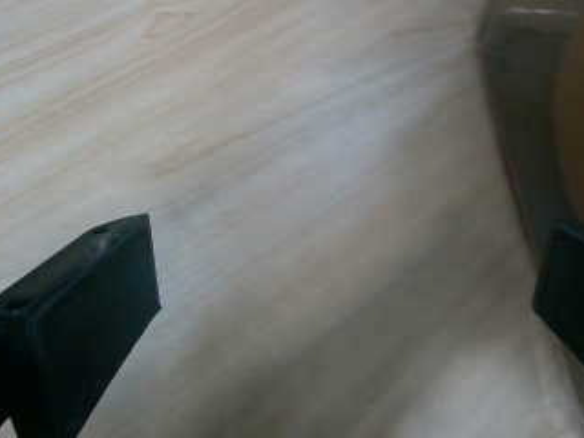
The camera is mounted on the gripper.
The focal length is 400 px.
1. What depth does the camera see pixel <524, 404> at? No need to be exact. Write numbers in words.
Twelve centimetres
2. Compute the depth of pixel <406, 93> in camera coordinates. No need to be exact. Write numbers in words.
Sixteen centimetres
3. camera distance: pixel <77, 234> less than pixel <229, 79>?
Yes
4. At what distance from the camera does pixel <375, 170> appear? No need to be exact. Write numbers in words.
Fifteen centimetres
